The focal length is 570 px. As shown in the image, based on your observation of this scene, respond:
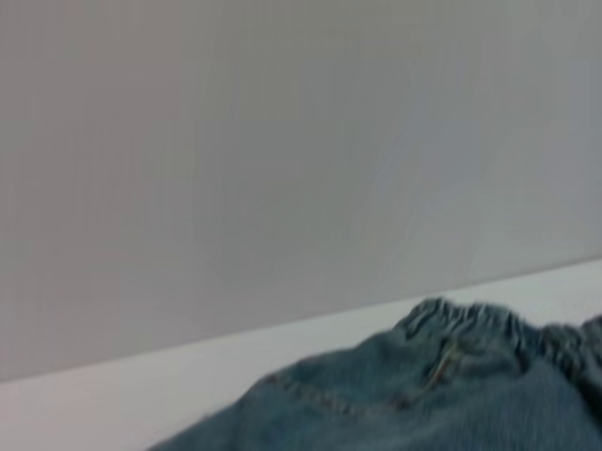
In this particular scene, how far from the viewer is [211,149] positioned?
36.2 centimetres

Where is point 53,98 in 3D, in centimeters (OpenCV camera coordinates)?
(-12.6, -6.8, 30.3)

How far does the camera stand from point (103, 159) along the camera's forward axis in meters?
0.327

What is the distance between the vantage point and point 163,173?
0.349m

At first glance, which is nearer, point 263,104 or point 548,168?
point 263,104

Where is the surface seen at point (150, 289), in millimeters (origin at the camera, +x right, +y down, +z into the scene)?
(-92, 40, 368)

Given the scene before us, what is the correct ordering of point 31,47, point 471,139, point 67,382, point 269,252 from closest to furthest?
1. point 31,47
2. point 67,382
3. point 269,252
4. point 471,139

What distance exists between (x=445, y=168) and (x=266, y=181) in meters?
0.178

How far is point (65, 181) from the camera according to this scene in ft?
1.047

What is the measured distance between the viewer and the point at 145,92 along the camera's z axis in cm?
32.8

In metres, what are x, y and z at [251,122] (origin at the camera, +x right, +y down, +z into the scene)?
(-0.028, -0.069, 0.373)

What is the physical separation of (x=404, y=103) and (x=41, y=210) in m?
0.270

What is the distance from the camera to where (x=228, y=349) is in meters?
0.400

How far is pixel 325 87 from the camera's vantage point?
397mm

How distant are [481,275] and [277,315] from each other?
0.239 m

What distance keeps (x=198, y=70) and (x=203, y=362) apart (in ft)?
0.611

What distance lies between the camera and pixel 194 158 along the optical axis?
358 millimetres

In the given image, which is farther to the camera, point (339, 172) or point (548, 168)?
point (548, 168)

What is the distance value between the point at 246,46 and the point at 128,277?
0.528ft

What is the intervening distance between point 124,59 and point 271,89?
96mm

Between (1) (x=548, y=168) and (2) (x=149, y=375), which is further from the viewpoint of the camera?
(1) (x=548, y=168)

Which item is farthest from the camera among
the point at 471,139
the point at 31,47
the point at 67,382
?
the point at 471,139

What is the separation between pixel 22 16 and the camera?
0.284 metres
